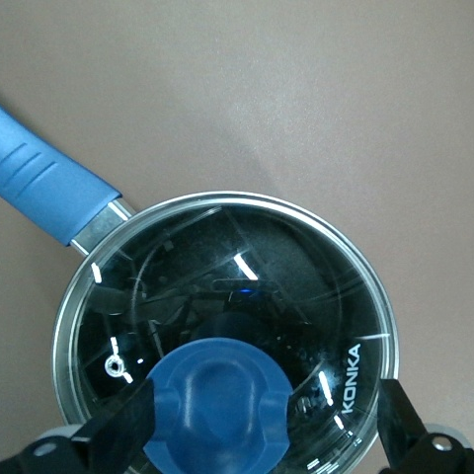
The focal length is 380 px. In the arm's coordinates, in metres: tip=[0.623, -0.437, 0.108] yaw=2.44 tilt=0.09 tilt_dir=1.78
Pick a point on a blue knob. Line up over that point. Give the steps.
Blue knob: at (219, 405)
Where the gripper would land: (267, 386)
Error right in the picture ≈ -0.018 m
Error up in the picture ≈ 0.000 m
Picture right, in the arm's axes = (cos(yaw), sin(yaw)) = (cos(2.44), sin(2.44)) = (-0.764, 0.645)
Picture up, in the arm's axes = (-sin(yaw), cos(yaw)) = (-0.645, -0.764)
Move = error right × picture right + error up × picture up = -0.018 × (-0.764, 0.645) + 0.000 × (-0.645, -0.764) = (0.014, -0.012) m
New position = tip + move = (0.623, -0.437) + (0.014, -0.012) = (0.637, -0.449) m
Length of the move = √(0.014² + (-0.012)²) = 0.018 m
Lined up before the move (within 0.02 m)? 0.018 < 0.02, so yes
